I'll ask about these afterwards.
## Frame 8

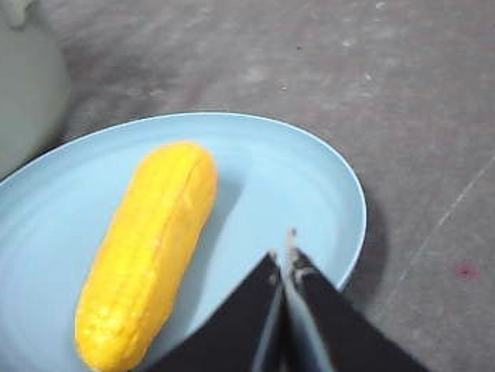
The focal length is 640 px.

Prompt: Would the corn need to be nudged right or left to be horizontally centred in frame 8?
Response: right

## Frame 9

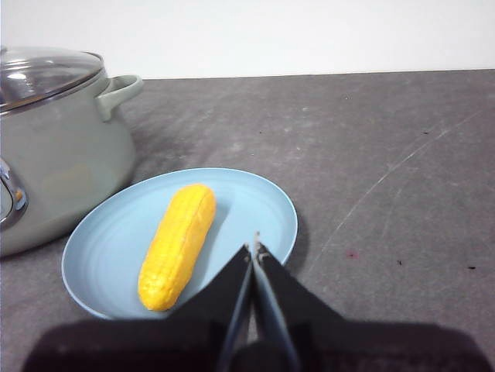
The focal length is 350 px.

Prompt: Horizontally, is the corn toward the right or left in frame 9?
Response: left

